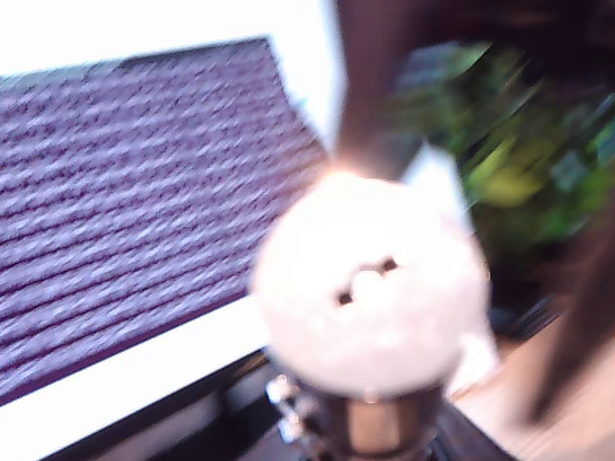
Question: From where this photo was taken, how far away is the spot at x=184, y=289 (inches)? Answer in a sentence.
Answer: That's 17.8 inches.

Question: Pick the farther one: the spot at x=544, y=431 or the metallic laser pointer at x=369, y=326. Answer in a sentence.
Answer: The spot at x=544, y=431 is the more distant one.

Question: Is the camera closer to the spot at x=448, y=338 than to the spot at x=36, y=283? (yes/no)
Answer: Yes

Question: From the camera, how far is the spot at x=287, y=117 (inches)? Answer in a sentence.
Answer: It's about 20.1 inches away.

Question: What is the distance between the camera and the spot at x=21, y=436 (inches)? Answer in a sentence.
Answer: The camera is 15.4 inches from the spot at x=21, y=436.

